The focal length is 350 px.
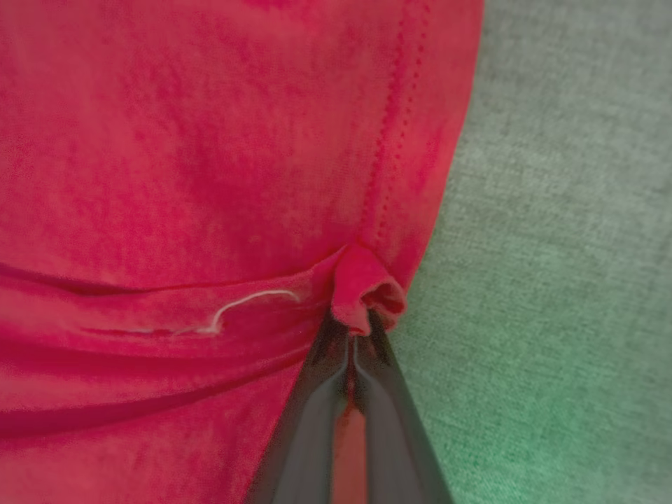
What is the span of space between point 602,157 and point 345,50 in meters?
0.060

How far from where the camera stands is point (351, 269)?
0.259 feet

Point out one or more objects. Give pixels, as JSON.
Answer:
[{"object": "loose white thread", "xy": [249, 300]}, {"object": "red hem", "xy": [365, 287]}]

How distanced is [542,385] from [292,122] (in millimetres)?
85

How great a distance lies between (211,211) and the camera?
0.280 feet

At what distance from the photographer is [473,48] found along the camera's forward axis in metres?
0.068

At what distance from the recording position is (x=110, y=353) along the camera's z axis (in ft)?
0.317

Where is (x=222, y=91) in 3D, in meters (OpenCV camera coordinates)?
(-0.025, -0.036, 0.077)

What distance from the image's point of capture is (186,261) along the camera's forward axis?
0.293ft

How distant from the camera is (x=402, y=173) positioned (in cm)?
7.5

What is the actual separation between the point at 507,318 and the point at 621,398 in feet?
0.119

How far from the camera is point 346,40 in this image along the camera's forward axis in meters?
0.070

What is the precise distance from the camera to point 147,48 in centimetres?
7.9

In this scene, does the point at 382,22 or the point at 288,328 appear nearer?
the point at 382,22

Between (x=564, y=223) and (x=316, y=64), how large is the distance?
6.5 cm

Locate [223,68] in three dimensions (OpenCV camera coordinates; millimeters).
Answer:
(-25, -40, 76)
